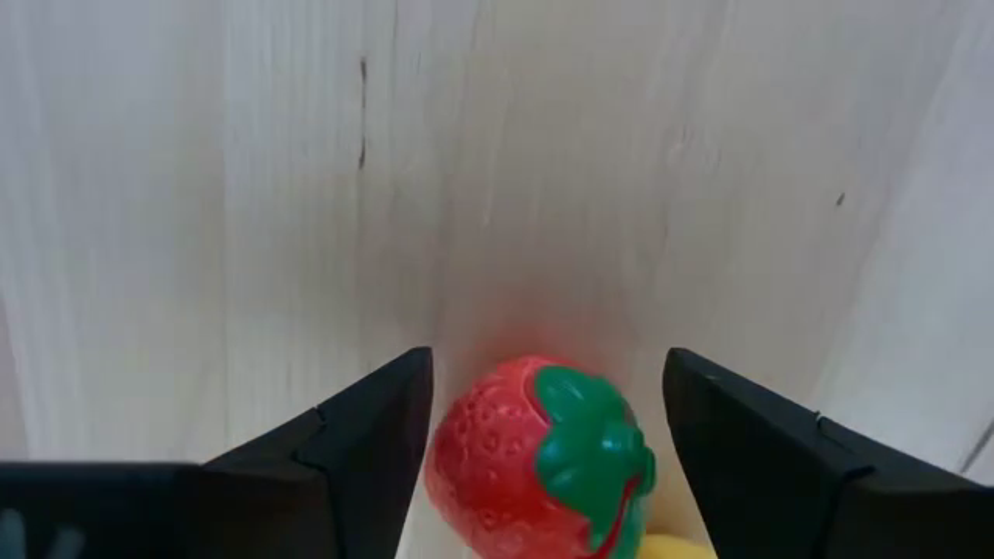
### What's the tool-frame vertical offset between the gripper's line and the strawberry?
down: 0.6cm

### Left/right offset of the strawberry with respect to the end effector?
left: 0.3cm

